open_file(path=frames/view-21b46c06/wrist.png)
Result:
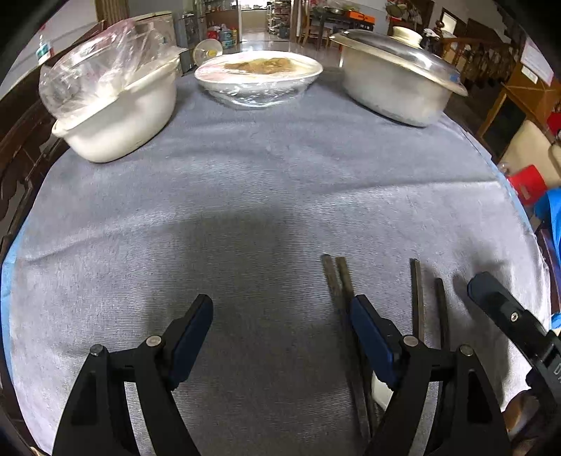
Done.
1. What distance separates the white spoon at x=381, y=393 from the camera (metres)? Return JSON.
{"result_m": 0.100}
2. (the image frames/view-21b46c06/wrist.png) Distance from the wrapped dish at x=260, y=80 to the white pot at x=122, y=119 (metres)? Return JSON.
{"result_m": 0.167}
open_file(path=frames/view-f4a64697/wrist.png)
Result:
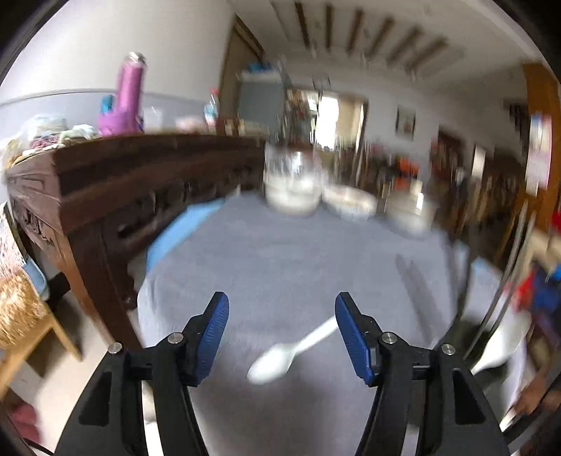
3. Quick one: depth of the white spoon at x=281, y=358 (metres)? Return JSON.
{"result_m": 0.207}
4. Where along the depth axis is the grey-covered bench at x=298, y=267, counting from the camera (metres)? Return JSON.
{"result_m": 0.371}
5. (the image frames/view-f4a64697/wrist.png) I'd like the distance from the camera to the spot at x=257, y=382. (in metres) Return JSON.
{"result_m": 0.177}
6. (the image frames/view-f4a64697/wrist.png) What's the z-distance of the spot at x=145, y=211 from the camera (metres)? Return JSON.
{"result_m": 0.342}
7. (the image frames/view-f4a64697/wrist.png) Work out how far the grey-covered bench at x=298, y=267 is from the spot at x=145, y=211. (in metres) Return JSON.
{"result_m": 0.301}
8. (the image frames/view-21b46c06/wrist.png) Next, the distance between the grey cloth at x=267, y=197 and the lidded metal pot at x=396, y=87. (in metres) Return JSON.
{"result_m": 0.229}
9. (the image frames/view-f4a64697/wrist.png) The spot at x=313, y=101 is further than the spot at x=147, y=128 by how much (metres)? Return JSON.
{"result_m": 3.446}
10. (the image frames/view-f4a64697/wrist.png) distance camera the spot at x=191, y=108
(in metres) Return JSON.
{"result_m": 1.738}
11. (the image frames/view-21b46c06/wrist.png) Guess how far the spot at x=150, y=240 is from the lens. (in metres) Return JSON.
{"result_m": 0.146}
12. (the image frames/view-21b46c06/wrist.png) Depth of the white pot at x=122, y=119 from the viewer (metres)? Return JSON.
{"result_m": 0.151}
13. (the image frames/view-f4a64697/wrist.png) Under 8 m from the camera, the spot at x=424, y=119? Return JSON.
{"result": true}
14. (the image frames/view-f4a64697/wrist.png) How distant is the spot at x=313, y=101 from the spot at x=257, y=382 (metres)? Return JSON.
{"result_m": 5.058}
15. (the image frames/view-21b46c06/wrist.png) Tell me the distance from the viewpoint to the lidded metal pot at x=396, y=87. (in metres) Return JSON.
{"result_m": 0.194}
